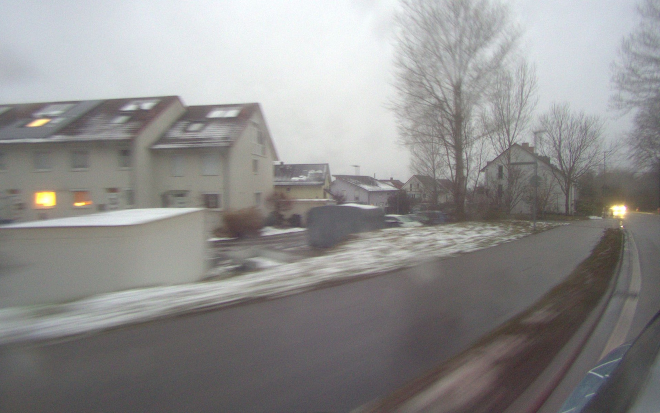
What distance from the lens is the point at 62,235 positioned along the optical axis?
7183 mm

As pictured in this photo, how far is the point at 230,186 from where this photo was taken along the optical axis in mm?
25218

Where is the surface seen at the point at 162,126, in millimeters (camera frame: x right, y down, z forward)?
(-12823, -5742, 26897)

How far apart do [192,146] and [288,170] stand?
2954 cm

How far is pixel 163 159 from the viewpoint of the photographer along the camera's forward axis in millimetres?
25796

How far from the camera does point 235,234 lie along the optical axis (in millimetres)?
23852

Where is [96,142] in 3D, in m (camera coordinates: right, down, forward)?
(-16.29, -4.10, 24.28)

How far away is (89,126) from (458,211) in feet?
89.1

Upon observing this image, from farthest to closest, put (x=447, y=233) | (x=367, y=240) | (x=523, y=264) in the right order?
(x=447, y=233)
(x=367, y=240)
(x=523, y=264)

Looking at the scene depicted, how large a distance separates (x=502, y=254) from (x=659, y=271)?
10.5 ft

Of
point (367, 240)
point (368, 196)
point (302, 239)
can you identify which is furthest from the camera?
point (368, 196)

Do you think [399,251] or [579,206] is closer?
[399,251]

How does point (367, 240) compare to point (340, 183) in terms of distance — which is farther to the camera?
point (340, 183)

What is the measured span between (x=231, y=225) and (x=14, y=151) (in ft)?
56.5

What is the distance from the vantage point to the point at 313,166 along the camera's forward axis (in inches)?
2125

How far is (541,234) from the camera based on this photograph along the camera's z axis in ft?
49.0

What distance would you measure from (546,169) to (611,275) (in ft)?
160

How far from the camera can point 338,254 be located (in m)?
8.04

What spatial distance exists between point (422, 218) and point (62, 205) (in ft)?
84.1

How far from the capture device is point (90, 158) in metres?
24.4

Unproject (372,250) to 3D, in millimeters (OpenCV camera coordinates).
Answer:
(1198, 1175, 8794)

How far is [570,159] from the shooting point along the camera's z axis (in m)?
36.4

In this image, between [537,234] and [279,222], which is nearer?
[537,234]
